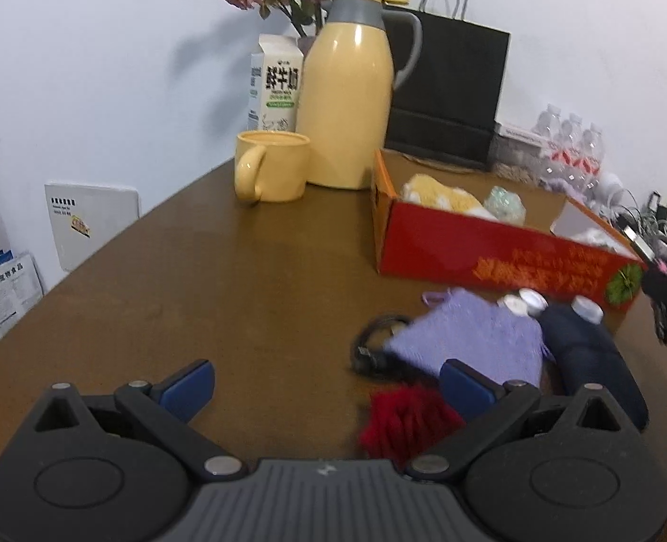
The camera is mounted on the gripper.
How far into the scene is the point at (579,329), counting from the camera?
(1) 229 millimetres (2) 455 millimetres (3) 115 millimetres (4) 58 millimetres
(1)
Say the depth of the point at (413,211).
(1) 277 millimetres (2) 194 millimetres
(1)
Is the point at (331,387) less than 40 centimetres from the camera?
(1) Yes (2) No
(1)
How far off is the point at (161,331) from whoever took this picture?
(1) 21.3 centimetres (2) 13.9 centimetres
(1)
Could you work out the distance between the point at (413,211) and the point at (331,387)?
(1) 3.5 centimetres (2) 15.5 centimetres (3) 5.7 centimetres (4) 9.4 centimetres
(2)
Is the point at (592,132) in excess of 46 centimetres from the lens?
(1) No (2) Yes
(2)
